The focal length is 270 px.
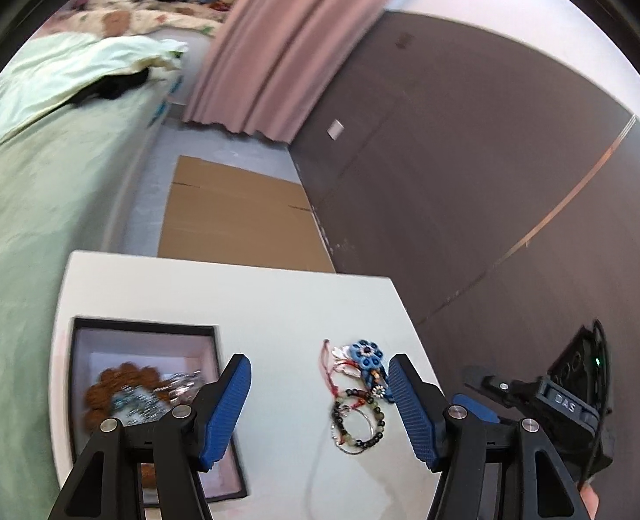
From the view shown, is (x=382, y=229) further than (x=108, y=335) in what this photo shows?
Yes

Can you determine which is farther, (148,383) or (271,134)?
(271,134)

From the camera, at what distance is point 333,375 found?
0.261 m

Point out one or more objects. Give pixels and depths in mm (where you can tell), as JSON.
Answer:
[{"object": "white table", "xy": [273, 300], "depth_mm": 284}, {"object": "brown bead bracelet", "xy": [112, 387]}, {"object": "black box", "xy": [81, 334]}]

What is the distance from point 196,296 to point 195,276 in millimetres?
24

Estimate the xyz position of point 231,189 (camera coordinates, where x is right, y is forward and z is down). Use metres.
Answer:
(-0.389, 1.115, -0.318)

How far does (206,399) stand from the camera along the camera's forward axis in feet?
0.251

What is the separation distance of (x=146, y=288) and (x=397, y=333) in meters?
0.316

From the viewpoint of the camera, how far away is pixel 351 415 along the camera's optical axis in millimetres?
237

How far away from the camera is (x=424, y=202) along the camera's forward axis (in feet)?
2.602

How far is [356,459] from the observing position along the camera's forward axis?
0.205m

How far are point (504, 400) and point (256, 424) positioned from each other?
0.203 m

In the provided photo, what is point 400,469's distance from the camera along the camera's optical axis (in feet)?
0.702

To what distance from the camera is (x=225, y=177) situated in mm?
1150

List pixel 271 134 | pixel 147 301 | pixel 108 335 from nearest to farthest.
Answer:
pixel 108 335 < pixel 147 301 < pixel 271 134

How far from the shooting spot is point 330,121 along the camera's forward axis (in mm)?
1315

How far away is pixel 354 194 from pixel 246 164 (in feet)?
2.053

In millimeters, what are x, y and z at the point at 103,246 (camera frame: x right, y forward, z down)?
(-396, 373, -38)
